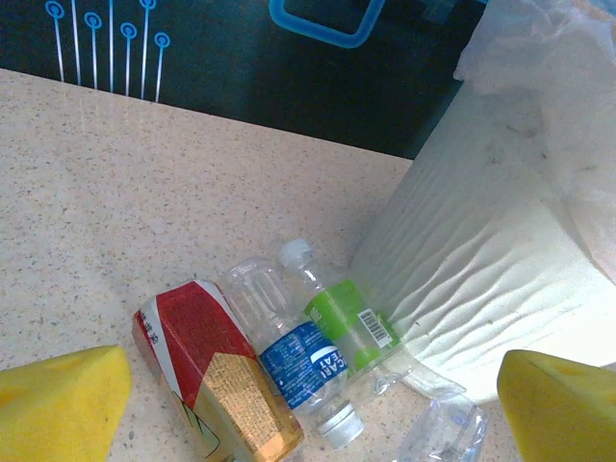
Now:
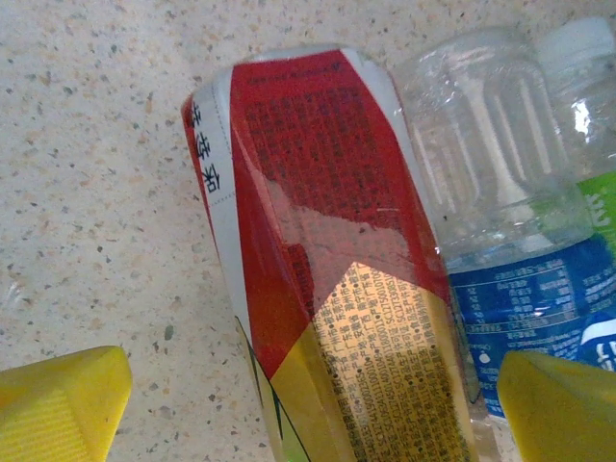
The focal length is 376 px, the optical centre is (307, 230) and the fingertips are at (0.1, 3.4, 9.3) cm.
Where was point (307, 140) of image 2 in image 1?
[188, 315]
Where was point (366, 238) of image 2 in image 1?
[217, 343]
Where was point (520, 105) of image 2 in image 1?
[267, 282]
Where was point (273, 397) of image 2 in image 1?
[195, 417]
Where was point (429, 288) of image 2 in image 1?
[245, 355]
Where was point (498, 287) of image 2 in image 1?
[275, 350]
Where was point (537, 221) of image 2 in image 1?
[282, 322]
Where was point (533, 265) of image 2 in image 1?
[284, 338]
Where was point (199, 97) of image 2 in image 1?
[144, 309]
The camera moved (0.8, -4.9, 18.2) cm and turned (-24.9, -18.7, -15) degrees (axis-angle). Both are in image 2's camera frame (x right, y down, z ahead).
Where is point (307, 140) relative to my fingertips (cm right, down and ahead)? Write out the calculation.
Match in image 1: (188, 315)
Lens distortion: small, but there's too little parallax to triangulate reliably
Depth by eye ≈ 9.5 cm
Right of the camera = (x − centre x) × depth / focal length = (307 − 307) × 9.5 / 376 = 0.0 cm
Down from the camera = (y − centre y) × depth / focal length = (140 − 230) × 9.5 / 376 = -2.3 cm
Offset = (right, down, depth) − fingertips = (0.0, -2.3, 9.5) − (0.1, 3.4, 9.3) = (-0.1, -5.7, 0.2) cm
Between the fingers? no
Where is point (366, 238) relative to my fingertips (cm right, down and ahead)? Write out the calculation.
Match in image 1: (217, 343)
Lens distortion: small
With the camera's turn undone = (217, 343) rotated by (24.9, 18.7, 15) degrees = (339, 166)
Disparity in y = 166 − 238 = -72 px
Pixels from centre = 166 − 230 = -64 px
Depth = (focal length × move down − pixels from centre × move ahead) / disparity = (376 × (-4.9) − (-64) × 18.2) / (-72) = (-1842.4 − (-1164.8)) / (-72) = -677.6 / (-72) = 9.4 cm
Right of the camera = (x − centre x) × depth / focal length = (366 − 307) × 9.4 / 376 = 1.5 cm
Down from the camera = (y − centre y) × depth / focal length = (238 − 230) × 9.4 / 376 = 0.2 cm
Offset = (right, down, depth) − fingertips = (1.5, 0.2, 9.4) − (0.1, 3.4, 9.3) = (1.4, -3.2, 0.1) cm
Between the fingers? no
